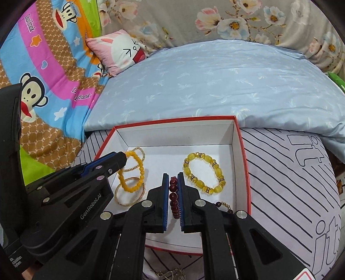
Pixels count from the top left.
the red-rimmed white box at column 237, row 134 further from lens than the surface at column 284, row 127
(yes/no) No.
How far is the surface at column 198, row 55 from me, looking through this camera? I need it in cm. 55.9 cm.
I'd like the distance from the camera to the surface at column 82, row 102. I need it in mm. 422 mm.
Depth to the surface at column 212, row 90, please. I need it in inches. 12.0 in.
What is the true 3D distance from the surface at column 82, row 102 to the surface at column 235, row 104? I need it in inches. 20.8 in.
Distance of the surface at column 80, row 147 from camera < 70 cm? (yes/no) Yes.
